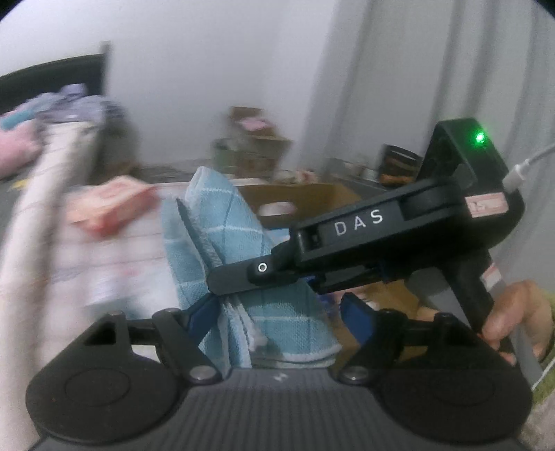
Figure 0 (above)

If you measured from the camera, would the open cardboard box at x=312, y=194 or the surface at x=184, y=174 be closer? the open cardboard box at x=312, y=194
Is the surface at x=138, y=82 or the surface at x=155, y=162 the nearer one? the surface at x=138, y=82
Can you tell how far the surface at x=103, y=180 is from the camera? 1.23 m
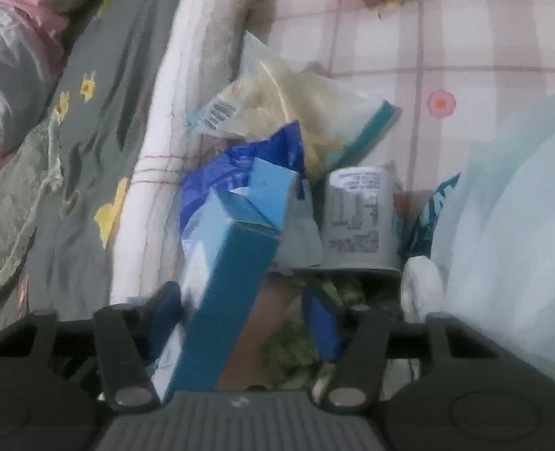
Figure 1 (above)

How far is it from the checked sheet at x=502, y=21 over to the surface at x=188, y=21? 0.29 m
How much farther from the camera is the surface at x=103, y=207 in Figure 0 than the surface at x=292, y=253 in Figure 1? 0.23 m
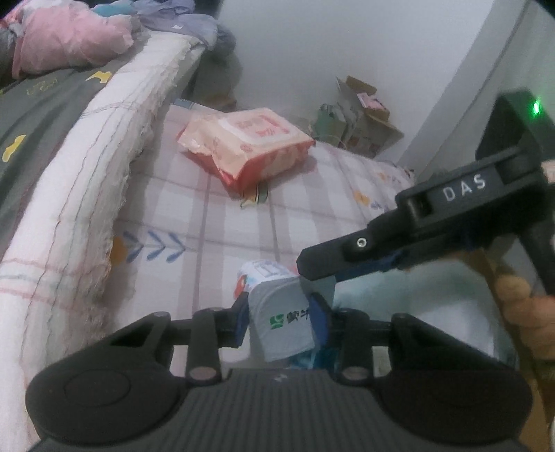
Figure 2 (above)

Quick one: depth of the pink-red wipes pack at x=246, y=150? 0.29 m
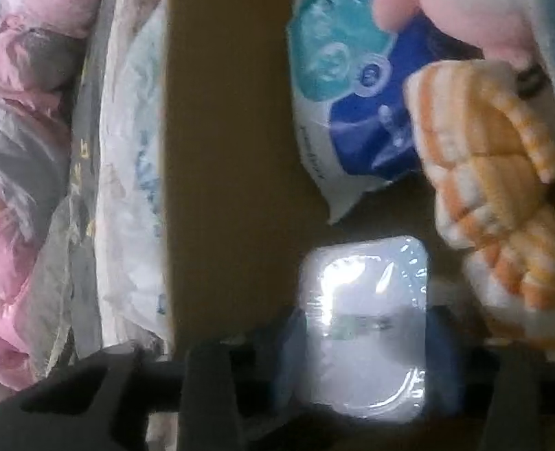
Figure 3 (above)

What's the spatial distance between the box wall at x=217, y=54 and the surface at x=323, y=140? 0.08 m
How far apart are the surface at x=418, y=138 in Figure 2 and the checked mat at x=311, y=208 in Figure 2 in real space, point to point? 1.46 m
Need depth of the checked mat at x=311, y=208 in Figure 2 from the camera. 0.35 m
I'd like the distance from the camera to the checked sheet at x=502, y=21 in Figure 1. 0.20 m
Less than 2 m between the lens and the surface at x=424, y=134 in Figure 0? yes
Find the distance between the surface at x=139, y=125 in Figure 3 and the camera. 0.29 m
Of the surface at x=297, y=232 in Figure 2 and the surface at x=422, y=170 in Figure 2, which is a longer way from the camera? the surface at x=422, y=170 in Figure 2
